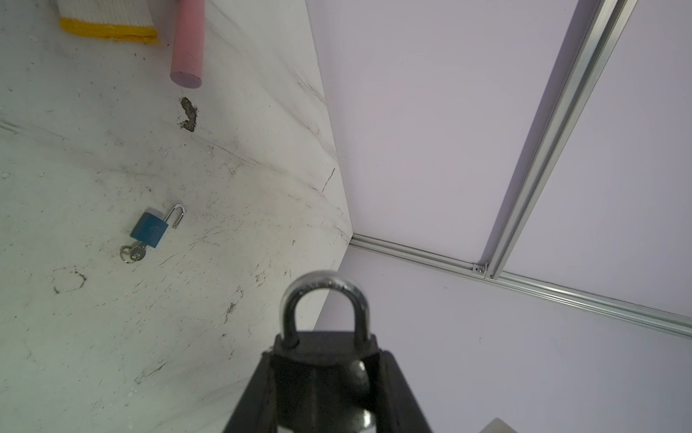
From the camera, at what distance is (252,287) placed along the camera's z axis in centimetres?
44.9

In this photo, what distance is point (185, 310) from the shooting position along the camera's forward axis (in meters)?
0.329

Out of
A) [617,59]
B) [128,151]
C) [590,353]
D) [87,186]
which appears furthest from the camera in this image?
[590,353]

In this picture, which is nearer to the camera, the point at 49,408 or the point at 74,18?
the point at 74,18

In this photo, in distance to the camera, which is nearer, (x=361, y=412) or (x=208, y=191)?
(x=361, y=412)

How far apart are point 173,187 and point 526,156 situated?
55.0 centimetres

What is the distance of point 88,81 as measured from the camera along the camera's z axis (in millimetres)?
200

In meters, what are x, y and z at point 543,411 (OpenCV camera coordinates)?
(0.406, 0.376, 0.633)

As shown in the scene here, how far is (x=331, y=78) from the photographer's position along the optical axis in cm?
53.4

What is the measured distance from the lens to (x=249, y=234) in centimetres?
41.4

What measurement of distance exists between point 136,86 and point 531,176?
0.574 metres

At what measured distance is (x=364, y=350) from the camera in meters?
0.090

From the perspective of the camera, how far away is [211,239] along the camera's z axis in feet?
1.137

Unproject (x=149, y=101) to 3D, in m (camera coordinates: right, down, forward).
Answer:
(-0.177, -0.096, 0.244)

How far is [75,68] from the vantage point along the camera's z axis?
19.1 centimetres

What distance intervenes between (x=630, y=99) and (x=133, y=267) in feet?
2.018

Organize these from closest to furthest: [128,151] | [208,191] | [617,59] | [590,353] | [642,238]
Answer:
[128,151] < [208,191] < [617,59] < [642,238] < [590,353]

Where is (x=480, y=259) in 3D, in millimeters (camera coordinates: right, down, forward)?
(353, 105, 789)

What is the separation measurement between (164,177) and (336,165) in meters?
0.427

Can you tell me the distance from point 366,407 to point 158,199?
271mm

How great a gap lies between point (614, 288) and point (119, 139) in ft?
3.037

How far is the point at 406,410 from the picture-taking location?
0.072 meters

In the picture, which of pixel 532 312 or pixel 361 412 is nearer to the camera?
pixel 361 412
